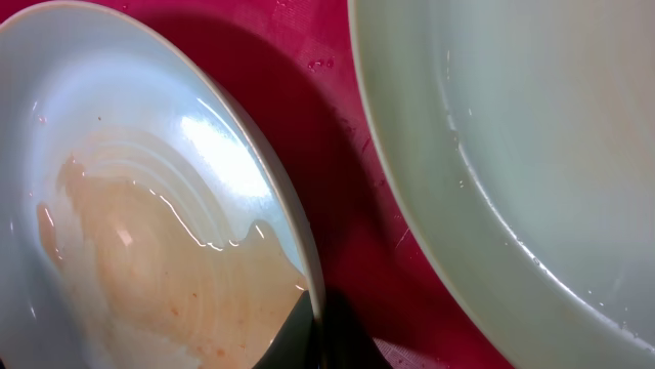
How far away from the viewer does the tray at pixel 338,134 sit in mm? ~93 mm
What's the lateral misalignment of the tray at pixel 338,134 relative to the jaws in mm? right 4 mm
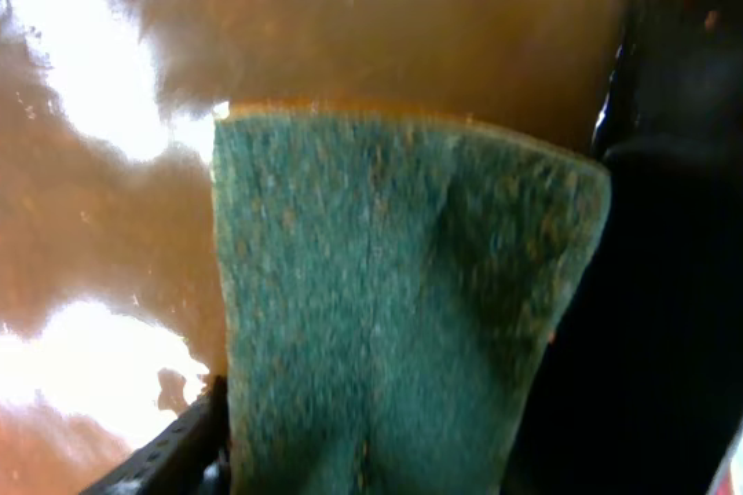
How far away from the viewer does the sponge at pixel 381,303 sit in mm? ~67 mm
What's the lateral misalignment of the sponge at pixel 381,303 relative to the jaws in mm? right 5 mm
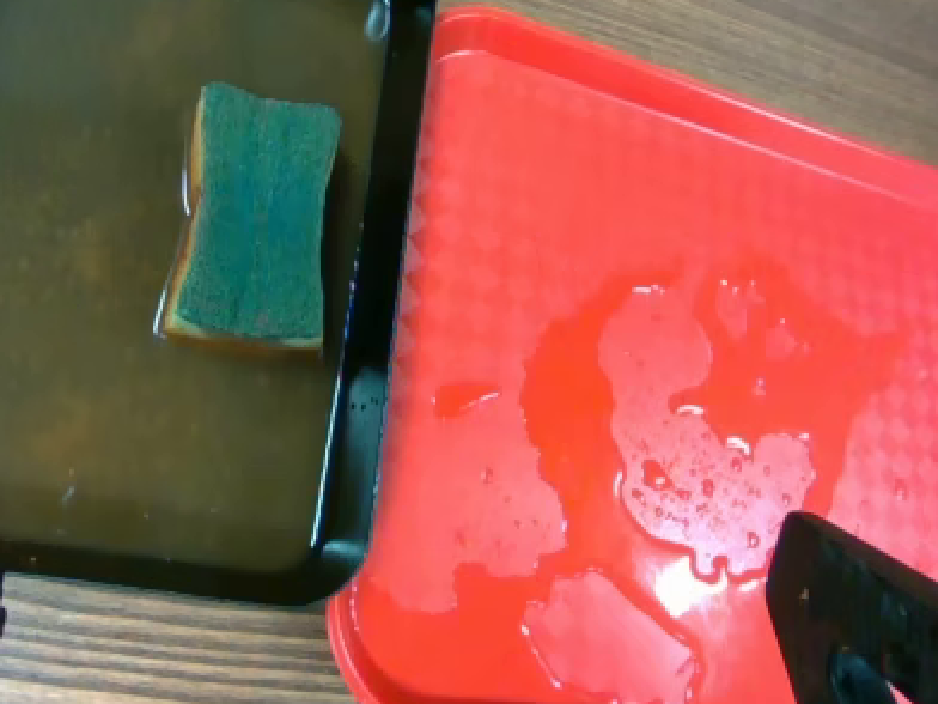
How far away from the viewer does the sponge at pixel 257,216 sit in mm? ~275 mm
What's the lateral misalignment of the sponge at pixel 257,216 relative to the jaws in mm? left 46 mm
